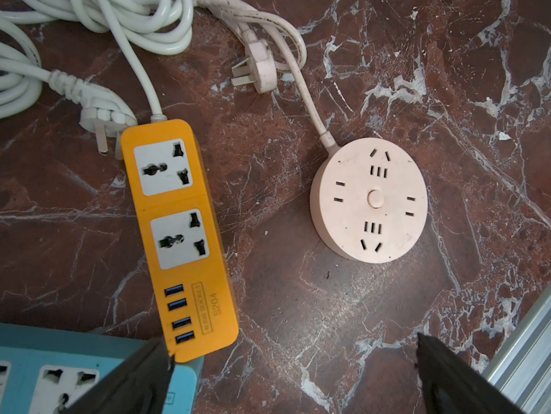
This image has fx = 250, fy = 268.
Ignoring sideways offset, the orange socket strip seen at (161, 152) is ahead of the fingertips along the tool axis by 117 mm.
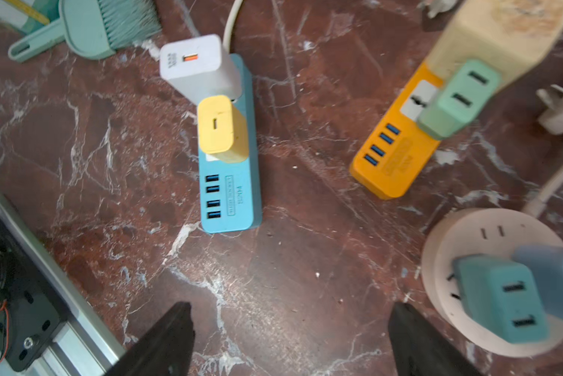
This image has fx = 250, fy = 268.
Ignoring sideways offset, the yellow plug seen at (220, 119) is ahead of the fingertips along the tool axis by 127 mm.
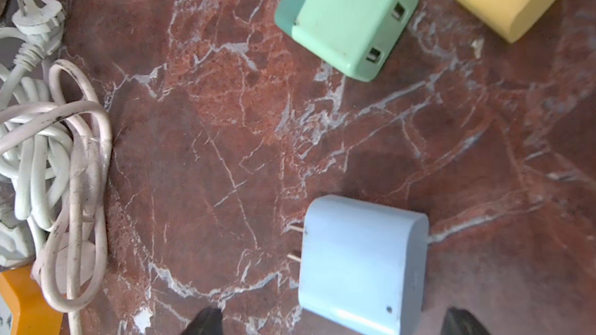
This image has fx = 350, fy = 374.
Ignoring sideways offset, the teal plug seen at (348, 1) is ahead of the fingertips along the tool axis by 75 mm.
